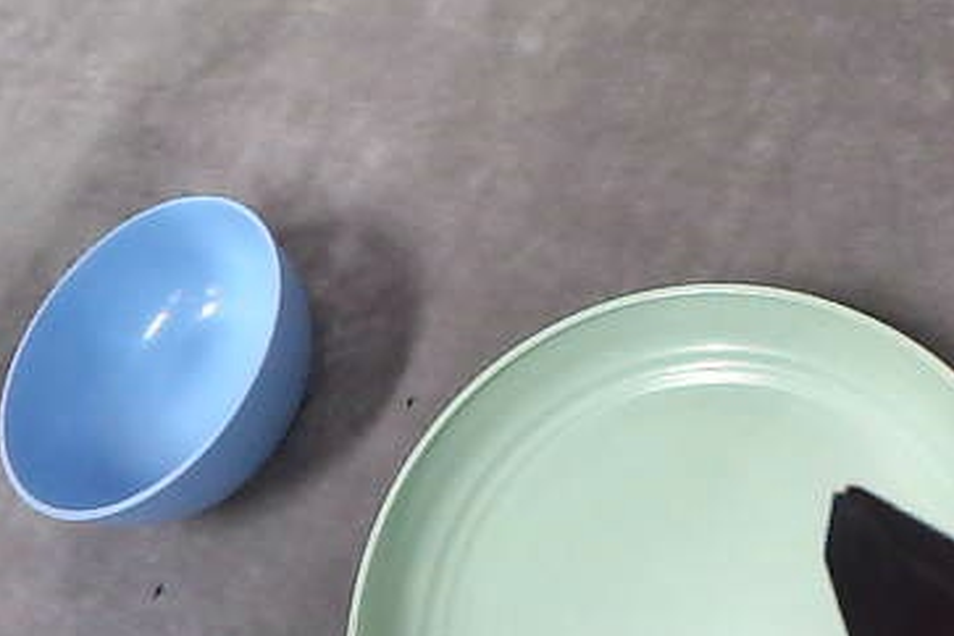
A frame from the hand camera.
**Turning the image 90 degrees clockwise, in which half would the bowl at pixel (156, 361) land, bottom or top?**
top

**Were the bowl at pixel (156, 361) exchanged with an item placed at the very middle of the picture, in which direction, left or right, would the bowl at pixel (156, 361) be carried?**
right

